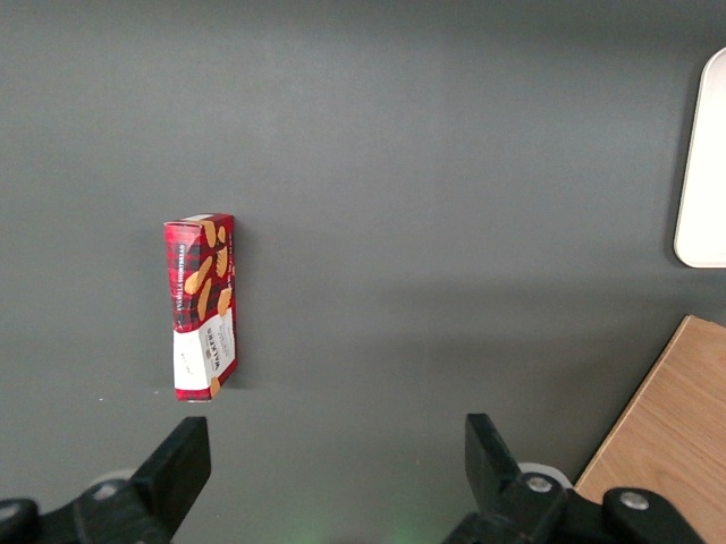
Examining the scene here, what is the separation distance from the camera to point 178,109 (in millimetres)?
504

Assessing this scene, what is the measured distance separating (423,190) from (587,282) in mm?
243

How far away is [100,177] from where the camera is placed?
0.52 meters

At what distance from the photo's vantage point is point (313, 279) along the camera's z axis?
556mm

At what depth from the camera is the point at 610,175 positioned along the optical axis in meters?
0.53

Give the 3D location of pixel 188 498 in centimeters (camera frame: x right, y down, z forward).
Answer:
(-5.1, 6.3, 12.5)

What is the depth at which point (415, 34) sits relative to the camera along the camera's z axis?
0.49 m

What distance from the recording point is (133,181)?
1.708 ft

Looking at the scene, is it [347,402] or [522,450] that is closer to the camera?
[347,402]

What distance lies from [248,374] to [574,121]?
0.51 m

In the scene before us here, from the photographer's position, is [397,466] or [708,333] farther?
[397,466]

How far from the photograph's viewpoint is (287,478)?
0.62 m

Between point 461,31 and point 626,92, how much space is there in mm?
207

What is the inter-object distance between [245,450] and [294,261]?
0.916 feet

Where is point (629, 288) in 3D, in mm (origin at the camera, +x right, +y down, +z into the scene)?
(340, 14, 565)

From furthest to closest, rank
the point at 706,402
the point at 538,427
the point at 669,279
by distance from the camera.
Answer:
the point at 538,427
the point at 669,279
the point at 706,402

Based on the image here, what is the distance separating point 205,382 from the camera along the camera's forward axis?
48.5 cm

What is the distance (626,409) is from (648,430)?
0.05 meters

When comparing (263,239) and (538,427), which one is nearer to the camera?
(263,239)

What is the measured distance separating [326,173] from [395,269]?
0.14 meters

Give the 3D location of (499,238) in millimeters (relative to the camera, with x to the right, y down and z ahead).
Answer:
(166, -49, 547)

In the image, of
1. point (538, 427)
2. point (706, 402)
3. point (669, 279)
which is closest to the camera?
point (706, 402)

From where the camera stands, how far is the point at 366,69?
0.50 m
